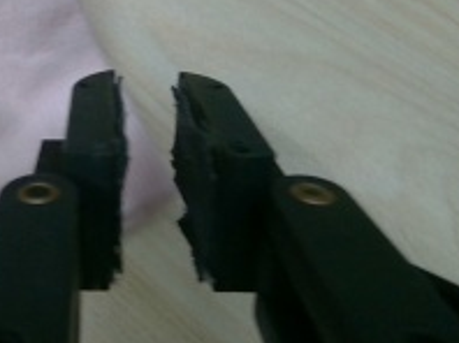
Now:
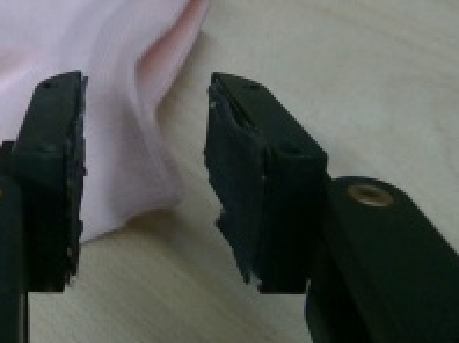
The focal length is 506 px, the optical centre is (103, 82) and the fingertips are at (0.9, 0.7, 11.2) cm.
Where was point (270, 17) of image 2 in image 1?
[291, 73]
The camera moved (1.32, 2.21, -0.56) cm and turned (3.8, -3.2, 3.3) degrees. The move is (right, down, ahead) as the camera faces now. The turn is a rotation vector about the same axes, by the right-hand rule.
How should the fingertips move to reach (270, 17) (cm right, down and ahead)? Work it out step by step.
Same point in image 1: (291, 73)
Lens distortion: small
With the camera's turn undone = (291, 73) rotated by (-3.8, 3.2, -3.3) degrees = (324, 95)
Disparity in y = 95 - 17 = 78 px
Pixels from centre = 95 - 82 = 13 px
Depth = (focal length * move down - pixels from centre * move ahead) / disparity = (506 * 2.21 - 13 * (-0.56)) / 78 = (1118.26 - (-7.28)) / 78 = 1125.54 / 78 = 14.4 cm
Right of the camera = (x - centre x) * depth / focal length = (270 - 103) * 14.4 / 506 = 4.8 cm
Down from the camera = (y - centre y) * depth / focal length = (17 - 82) * 14.4 / 506 = -1.8 cm
Offset = (right, down, depth) - fingertips = (4.8, -1.8, 14.4) - (0.9, 0.7, 11.2) = (3.9, -2.5, 3.2) cm
Between the fingers? no
